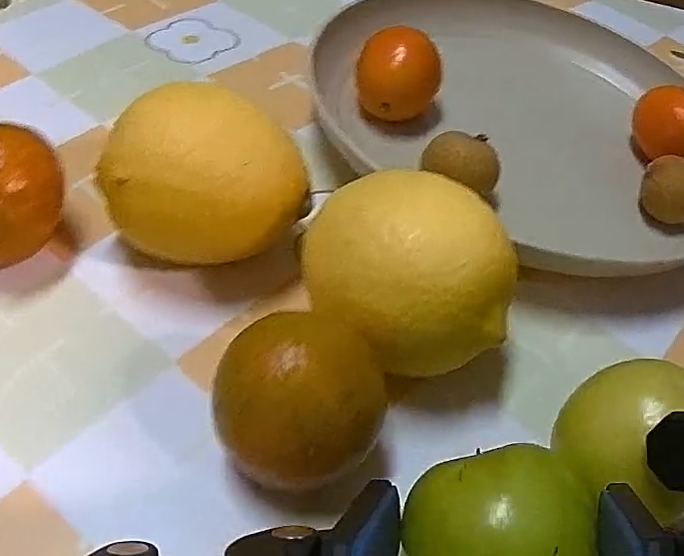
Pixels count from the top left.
Seen from the camera, the darker green fruit at x=499, y=547 lies at a depth of 0.131 m.
Relative to the camera, point x=104, y=286 sits at a depth of 0.231 m.
Measured from the camera, point x=42, y=535 is 0.173 m away.
The distance from the camera to point x=387, y=63 is 0.287 m.
Comparing how far point x=60, y=84 and point x=1, y=545 are from the camera, the farther is point x=60, y=84.
Along the viewing axis, point x=229, y=32 lies beyond point x=483, y=375 by 0.120 m.
